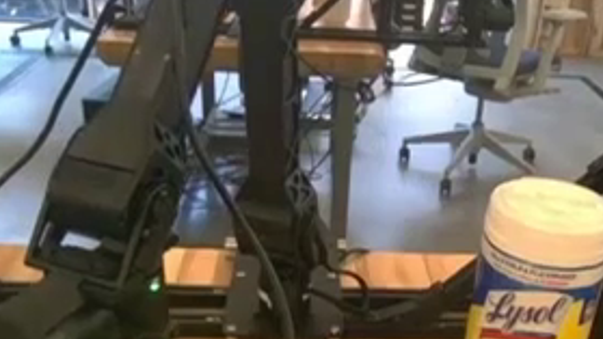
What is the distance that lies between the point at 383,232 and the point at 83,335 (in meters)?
2.41

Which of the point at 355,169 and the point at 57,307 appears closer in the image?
the point at 57,307

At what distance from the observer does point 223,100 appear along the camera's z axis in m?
3.30

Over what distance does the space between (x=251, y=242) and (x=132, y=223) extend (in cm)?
25.1

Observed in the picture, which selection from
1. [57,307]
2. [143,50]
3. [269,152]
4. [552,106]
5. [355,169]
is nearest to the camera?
[57,307]

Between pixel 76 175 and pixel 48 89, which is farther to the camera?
pixel 48 89

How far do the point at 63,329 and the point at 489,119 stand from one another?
12.220 ft

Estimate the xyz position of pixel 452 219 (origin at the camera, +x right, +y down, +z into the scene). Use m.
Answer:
(0.639, 0.211, 2.903)

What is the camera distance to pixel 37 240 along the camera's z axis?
1.493 feet

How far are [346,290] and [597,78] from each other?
4559 mm

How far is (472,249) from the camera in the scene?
267.5 centimetres

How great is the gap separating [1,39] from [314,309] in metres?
4.87

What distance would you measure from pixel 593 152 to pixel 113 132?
136.40 inches

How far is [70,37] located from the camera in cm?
505.0

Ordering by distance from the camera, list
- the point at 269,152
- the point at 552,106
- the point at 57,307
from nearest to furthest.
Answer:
1. the point at 57,307
2. the point at 269,152
3. the point at 552,106

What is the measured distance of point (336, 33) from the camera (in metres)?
2.02

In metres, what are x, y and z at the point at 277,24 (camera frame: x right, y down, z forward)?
(-0.018, -0.116, 0.595)

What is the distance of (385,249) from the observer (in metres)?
2.67

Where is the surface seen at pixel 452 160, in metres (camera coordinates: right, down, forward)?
(0.720, -0.037, 3.299)

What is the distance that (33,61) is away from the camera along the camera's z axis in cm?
494.8

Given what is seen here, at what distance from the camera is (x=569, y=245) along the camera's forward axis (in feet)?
1.74

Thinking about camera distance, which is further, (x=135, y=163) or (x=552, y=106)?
(x=552, y=106)

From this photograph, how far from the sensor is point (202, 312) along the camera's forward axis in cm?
76.3
